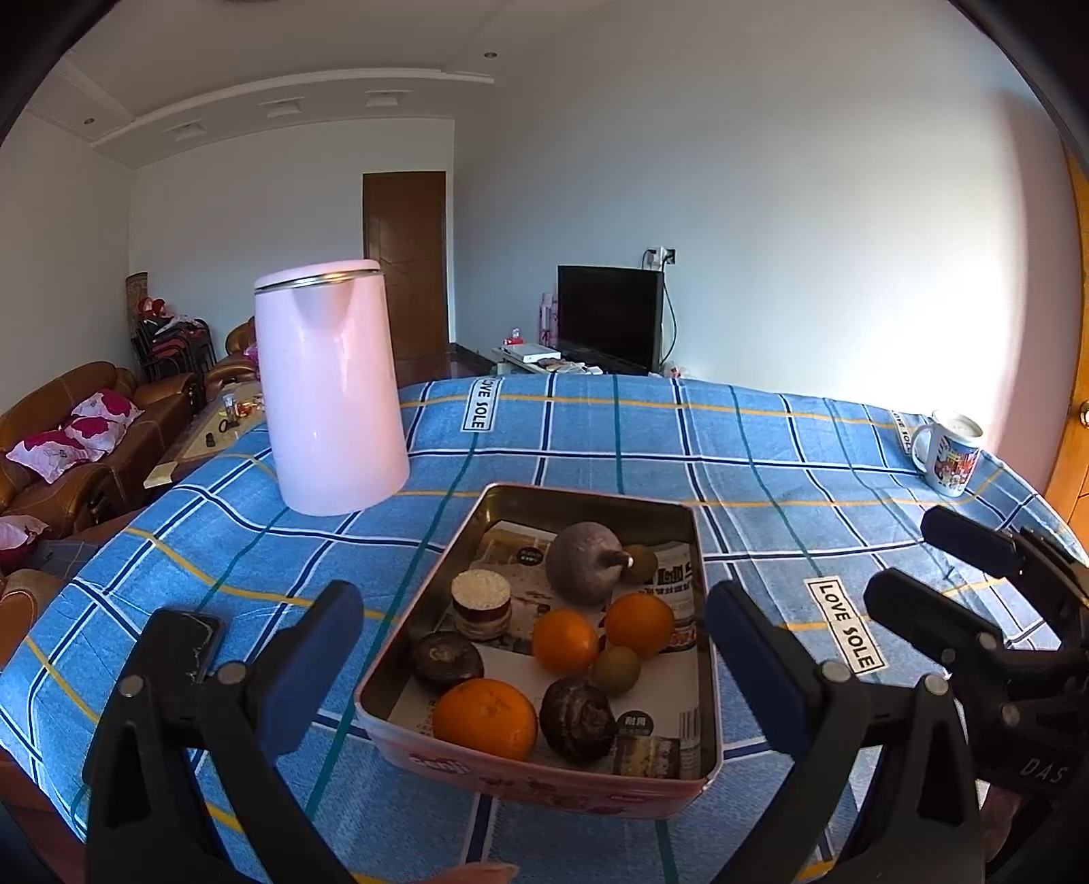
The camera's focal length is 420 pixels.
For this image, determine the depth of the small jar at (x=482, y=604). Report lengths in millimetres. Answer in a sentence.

The camera sees the small jar at (x=482, y=604) at a depth of 217 millimetres.

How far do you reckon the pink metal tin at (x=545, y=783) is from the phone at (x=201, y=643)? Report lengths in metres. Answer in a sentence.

As the crow flies, the pink metal tin at (x=545, y=783) to the phone at (x=201, y=643) is 0.225 metres.

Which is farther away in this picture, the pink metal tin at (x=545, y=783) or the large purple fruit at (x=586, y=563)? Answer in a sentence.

Of the two, the pink metal tin at (x=545, y=783) and the large purple fruit at (x=586, y=563), the farther is the large purple fruit.

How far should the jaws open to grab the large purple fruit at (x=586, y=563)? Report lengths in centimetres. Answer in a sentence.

The large purple fruit at (x=586, y=563) has a width of 4.6 centimetres.

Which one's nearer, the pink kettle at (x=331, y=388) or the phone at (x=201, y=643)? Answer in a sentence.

Looking at the pink kettle at (x=331, y=388) and the phone at (x=201, y=643), the camera sits closer to the phone.

